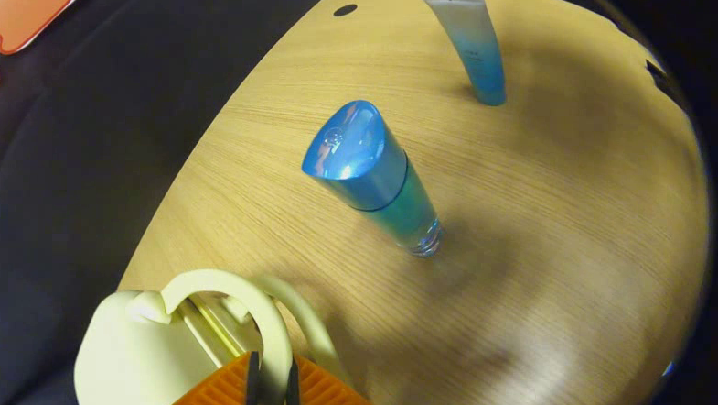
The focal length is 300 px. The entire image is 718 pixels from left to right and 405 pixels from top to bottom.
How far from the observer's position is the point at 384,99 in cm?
35.7

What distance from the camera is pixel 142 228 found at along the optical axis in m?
0.48

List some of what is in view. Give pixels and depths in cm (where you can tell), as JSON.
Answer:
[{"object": "pale blue tube", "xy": [474, 49]}, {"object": "small cream suitcase", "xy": [134, 355], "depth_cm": 12.2}, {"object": "wooden table", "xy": [556, 264]}, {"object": "blue capped bottle", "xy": [372, 170]}]

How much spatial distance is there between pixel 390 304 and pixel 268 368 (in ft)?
0.48

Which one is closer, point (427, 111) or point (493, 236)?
point (493, 236)

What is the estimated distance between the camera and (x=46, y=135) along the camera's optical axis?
254mm

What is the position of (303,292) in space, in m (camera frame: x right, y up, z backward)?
(-0.055, -0.106, -0.286)

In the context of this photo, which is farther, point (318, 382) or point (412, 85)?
point (412, 85)

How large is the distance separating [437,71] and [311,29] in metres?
0.37

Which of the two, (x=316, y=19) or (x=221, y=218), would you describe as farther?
(x=316, y=19)

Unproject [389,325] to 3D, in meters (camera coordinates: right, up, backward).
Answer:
(0.032, -0.119, -0.236)

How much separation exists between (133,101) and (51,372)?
2.669ft

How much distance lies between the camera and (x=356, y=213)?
0.30m

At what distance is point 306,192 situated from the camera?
13.66 inches

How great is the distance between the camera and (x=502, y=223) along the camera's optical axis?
23.5 cm

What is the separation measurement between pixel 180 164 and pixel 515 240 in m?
0.58

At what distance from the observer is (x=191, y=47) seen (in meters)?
0.42

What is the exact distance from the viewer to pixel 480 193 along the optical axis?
255 mm
